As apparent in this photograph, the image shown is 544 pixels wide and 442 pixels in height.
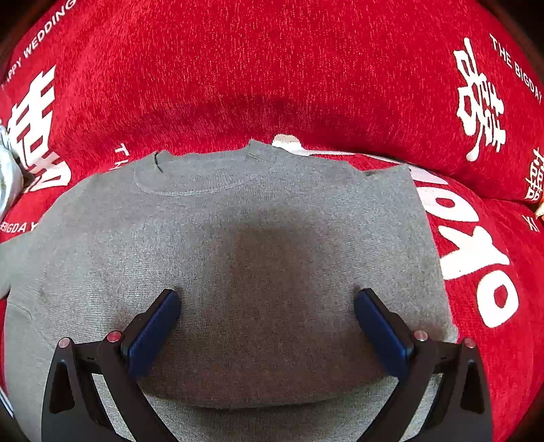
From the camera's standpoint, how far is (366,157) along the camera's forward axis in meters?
0.240

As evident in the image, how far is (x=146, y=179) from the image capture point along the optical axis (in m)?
0.195

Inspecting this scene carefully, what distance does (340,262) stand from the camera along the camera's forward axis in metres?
0.126

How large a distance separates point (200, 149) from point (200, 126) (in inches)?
1.28

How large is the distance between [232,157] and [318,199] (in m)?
0.109

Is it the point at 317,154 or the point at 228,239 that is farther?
the point at 317,154

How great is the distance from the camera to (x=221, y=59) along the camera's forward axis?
0.497 feet

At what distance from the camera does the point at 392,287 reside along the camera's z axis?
0.111 m

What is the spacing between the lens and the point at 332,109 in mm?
182

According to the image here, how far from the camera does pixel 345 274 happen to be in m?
0.120

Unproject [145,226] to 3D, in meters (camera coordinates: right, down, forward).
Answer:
(-0.099, -0.005, 0.151)

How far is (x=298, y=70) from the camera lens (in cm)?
15.6

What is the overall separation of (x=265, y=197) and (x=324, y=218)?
5.0 cm

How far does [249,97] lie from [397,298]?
21.8cm

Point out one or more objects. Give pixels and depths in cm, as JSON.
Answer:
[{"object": "little grey sweater", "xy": [237, 244], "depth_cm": 13.7}]

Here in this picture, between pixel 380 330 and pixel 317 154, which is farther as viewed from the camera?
pixel 317 154

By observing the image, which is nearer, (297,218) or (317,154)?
(297,218)

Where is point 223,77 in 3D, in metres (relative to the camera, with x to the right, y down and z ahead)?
(-0.044, -0.156, 0.165)
